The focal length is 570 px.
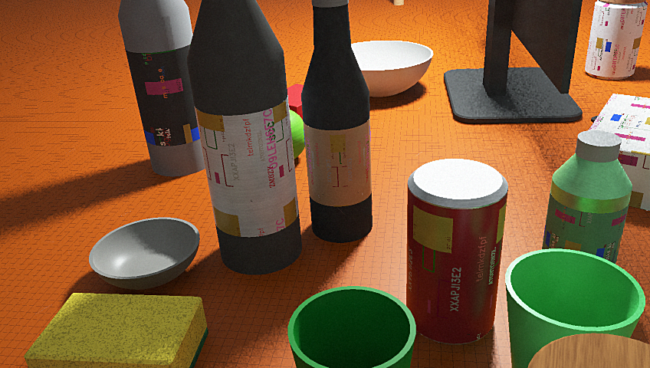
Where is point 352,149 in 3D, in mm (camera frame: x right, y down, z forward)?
(24, -30, 496)

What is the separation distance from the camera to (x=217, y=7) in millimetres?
412

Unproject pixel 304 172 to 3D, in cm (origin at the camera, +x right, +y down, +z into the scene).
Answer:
(-2.4, -1.4, 67.4)

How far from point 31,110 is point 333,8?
68.1cm

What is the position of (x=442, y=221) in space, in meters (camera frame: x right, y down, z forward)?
(0.075, 0.024, 0.364)

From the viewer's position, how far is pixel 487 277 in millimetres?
387

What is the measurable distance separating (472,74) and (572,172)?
520 mm

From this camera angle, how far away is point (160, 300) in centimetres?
42.3

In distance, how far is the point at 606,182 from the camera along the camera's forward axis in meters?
0.421

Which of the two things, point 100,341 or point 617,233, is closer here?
point 100,341

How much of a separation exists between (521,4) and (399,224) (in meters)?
0.366

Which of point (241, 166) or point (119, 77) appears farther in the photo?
point (119, 77)

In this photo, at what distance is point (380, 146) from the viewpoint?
72.4cm

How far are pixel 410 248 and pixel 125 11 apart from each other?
408 mm

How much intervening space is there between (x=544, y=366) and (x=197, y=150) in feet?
1.720

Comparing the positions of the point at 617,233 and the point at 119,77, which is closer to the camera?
the point at 617,233

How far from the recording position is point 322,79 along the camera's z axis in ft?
1.551

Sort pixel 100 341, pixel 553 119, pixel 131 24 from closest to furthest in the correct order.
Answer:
pixel 100 341, pixel 131 24, pixel 553 119

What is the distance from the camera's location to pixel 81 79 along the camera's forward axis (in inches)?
42.05

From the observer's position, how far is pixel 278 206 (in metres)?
0.480

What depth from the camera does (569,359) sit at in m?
0.232

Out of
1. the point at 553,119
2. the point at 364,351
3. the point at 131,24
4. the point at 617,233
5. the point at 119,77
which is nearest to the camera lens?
the point at 364,351

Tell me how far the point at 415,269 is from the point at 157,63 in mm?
381
